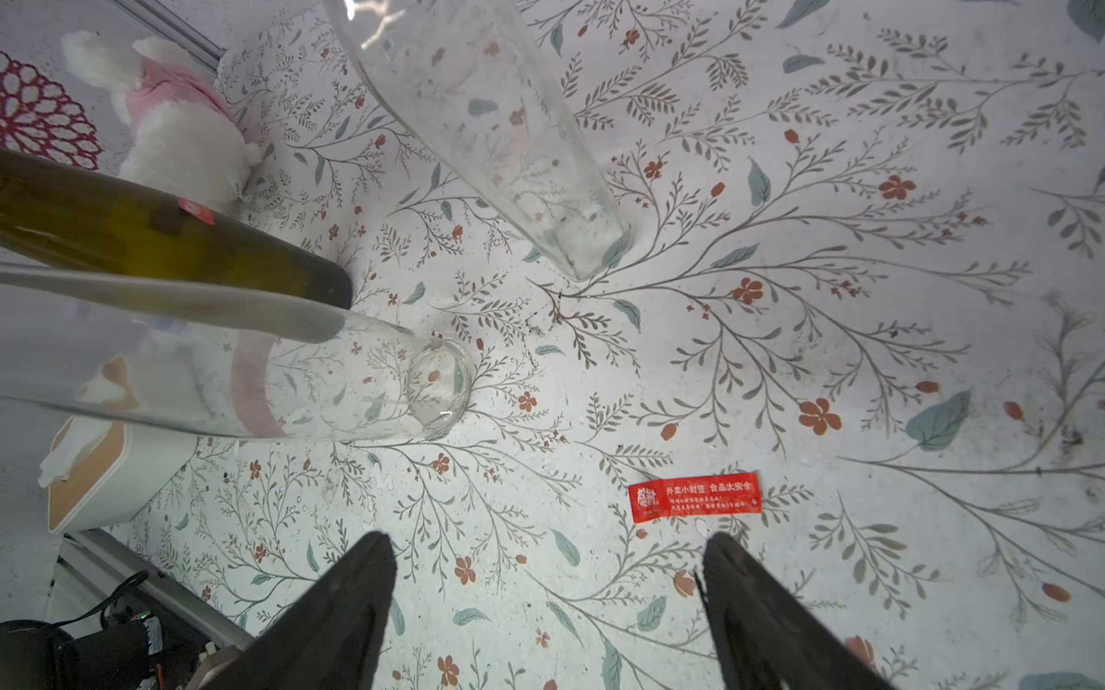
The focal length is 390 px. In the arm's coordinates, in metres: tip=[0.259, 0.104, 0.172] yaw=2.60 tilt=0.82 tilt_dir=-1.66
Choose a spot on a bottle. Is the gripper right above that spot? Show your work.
Bottle: pixel (182, 248)
Where the gripper would land: (662, 491)
Error right in the image ≈ -0.304 m
Error up in the image ≈ 0.150 m
Image right, in the arm's axes = (cos(yaw), sin(yaw)) = (cos(2.60), sin(2.60)) = (-0.857, 0.516)
Image up, in the arm's axes = (-sin(yaw), cos(yaw)) = (-0.516, -0.857)
Move = error right × image right + error up × image up = -0.304 × (-0.857, 0.516) + 0.150 × (-0.516, -0.857) = (0.183, -0.285) m
Goal = tip + move = (0.259, 0.104) + (0.183, -0.285) = (0.442, -0.181) m
Distance to move = √(0.183² + (-0.285)²) = 0.339 m
Lined up (within 0.02 m)? 0.339 ≥ 0.02, so no
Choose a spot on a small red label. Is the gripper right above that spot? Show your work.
Small red label: pixel (197, 209)
Where the gripper would land: (662, 491)
Error right in the image ≈ -0.304 m
Error up in the image ≈ 0.181 m
Image right, in the arm's axes = (cos(yaw), sin(yaw)) = (cos(2.60), sin(2.60)) = (-0.857, 0.516)
Image up, in the arm's axes = (-sin(yaw), cos(yaw)) = (-0.516, -0.857)
Move = error right × image right + error up × image up = -0.304 × (-0.857, 0.516) + 0.181 × (-0.516, -0.857) = (0.167, -0.312) m
Goal = tip + move = (0.259, 0.104) + (0.167, -0.312) = (0.426, -0.208) m
Distance to move = √(0.167² + (-0.312)²) = 0.354 m
Lined up (within 0.02 m)? 0.354 ≥ 0.02, so no
